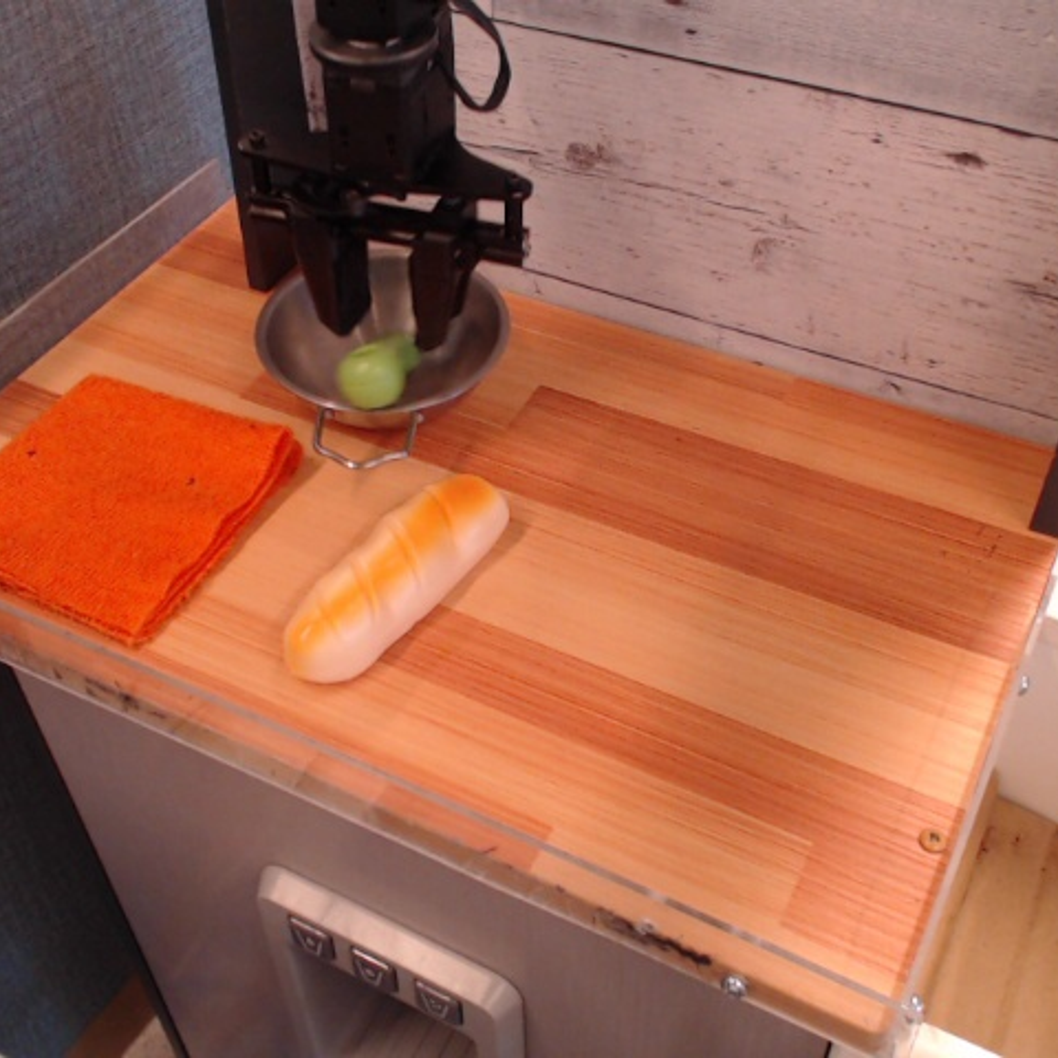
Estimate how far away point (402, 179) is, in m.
0.43
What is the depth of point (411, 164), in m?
0.43
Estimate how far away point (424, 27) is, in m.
0.42
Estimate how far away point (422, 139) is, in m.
0.44
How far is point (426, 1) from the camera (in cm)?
40.4
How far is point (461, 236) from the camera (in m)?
0.45
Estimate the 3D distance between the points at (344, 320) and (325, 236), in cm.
4.0
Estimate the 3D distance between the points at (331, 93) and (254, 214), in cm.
6.6
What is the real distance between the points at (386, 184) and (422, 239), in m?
0.02
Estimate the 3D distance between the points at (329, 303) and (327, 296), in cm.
0.3
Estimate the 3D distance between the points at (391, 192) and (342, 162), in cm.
1.8
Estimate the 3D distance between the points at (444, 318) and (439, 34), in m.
0.09
